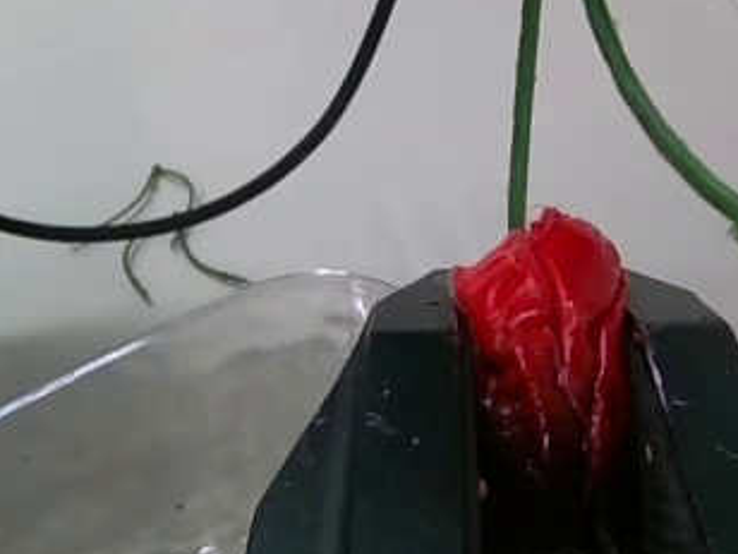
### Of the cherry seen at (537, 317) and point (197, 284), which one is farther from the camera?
point (197, 284)

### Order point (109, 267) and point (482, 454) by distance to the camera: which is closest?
point (482, 454)

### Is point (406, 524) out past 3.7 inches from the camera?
no

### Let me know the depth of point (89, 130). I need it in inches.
16.1

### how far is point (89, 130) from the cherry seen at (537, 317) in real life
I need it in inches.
14.4

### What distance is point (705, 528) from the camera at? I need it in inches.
2.4

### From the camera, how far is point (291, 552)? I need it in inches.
2.5

